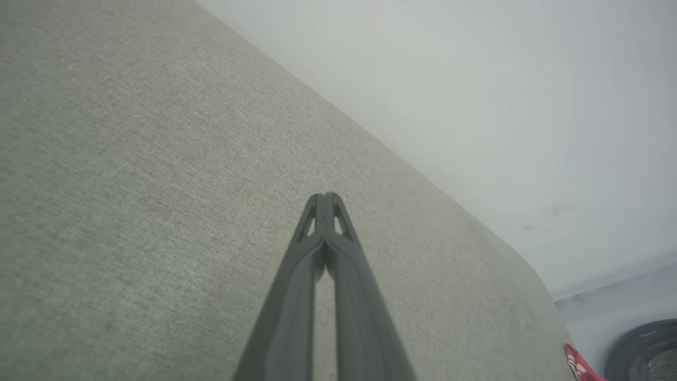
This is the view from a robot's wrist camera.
**nearer the camera? the spot at (212, 32) or the spot at (410, 182)
A. the spot at (410, 182)
B. the spot at (212, 32)**
B

**Where along the depth axis is the spot at (208, 206), counting from the camera?
A. 0.07 m
B. 0.11 m
C. 0.18 m
D. 0.29 m**
C

**Given the spot at (47, 134) and the spot at (69, 351), return the one closer to the camera.
A. the spot at (47, 134)
B. the spot at (69, 351)**
B

**Depth estimate for the spot at (263, 142), please.
A. 0.16 m
B. 0.25 m**
B

**Depth to the spot at (395, 308), please.
A. 0.23 m
B. 0.09 m
C. 0.15 m
D. 0.06 m**
A

